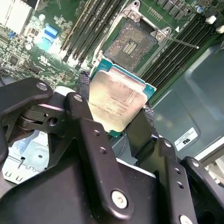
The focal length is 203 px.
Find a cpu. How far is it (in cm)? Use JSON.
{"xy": [120, 92], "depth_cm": 14.3}
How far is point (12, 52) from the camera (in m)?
0.29
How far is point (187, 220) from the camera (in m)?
0.07
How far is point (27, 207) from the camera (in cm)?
5.3
